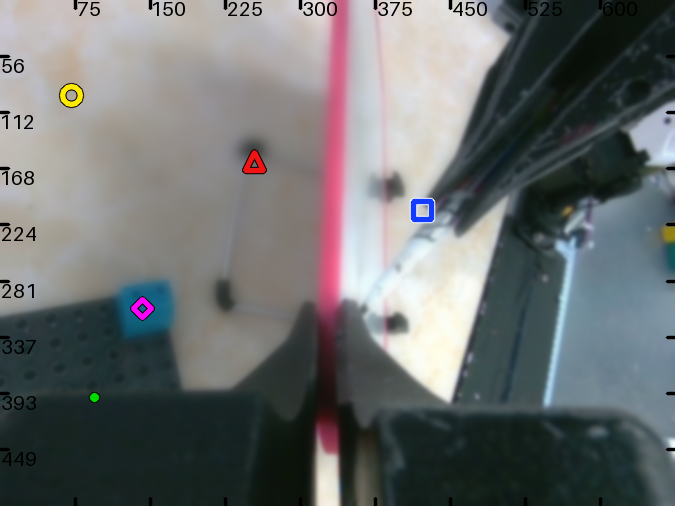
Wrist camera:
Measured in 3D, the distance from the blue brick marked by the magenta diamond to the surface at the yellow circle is 18.6 centimeters.
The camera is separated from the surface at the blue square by 51.4 centimeters.
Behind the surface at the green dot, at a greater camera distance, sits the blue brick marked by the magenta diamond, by 26.0 centimeters.
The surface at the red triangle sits 41.7 centimeters from the camera.
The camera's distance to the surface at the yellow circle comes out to 34.8 centimeters.
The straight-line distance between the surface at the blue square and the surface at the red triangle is 20.0 centimeters.
